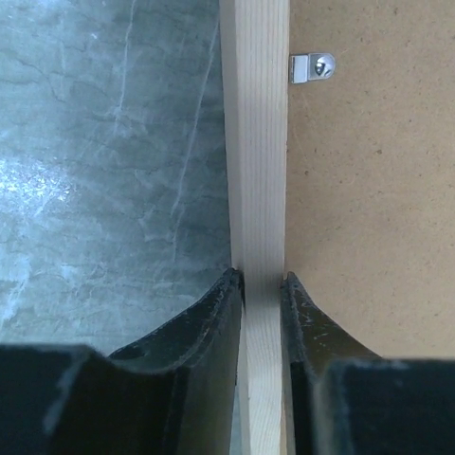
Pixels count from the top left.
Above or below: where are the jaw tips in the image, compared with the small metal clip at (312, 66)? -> below
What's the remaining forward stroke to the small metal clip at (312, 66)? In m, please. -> 0.035 metres
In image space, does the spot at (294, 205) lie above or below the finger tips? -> above
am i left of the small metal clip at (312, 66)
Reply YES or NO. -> YES
